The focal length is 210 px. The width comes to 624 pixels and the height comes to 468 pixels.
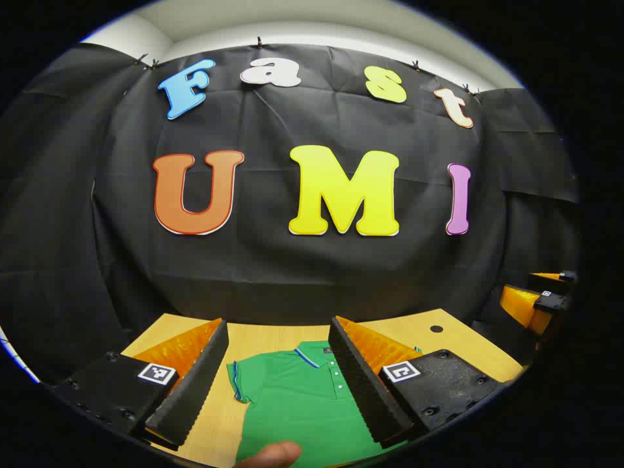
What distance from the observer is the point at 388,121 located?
627 mm

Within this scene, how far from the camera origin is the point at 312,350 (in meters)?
0.473

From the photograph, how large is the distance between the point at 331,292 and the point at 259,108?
2.401 ft

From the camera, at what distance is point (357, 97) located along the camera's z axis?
0.617 m

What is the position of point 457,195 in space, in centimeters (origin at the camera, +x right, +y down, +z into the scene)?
(54.0, -16.1, 61.7)

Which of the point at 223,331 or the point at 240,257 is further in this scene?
the point at 240,257

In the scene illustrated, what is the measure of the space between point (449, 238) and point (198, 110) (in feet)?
3.443

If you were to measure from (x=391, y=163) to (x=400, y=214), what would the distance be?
191 millimetres

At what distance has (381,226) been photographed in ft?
2.031

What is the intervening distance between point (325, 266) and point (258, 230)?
0.231 meters

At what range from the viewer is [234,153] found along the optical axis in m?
0.569

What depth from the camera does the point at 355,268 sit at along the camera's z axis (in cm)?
61.7

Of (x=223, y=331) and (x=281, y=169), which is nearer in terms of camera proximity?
(x=223, y=331)

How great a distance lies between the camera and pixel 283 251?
0.587m

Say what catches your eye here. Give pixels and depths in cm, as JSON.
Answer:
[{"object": "pale wooden table", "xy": [258, 338], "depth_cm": 51.4}]

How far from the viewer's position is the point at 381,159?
61.7 cm

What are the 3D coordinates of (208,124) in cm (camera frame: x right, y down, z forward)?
(-33.5, -43.2, 55.4)

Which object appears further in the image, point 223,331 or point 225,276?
point 225,276
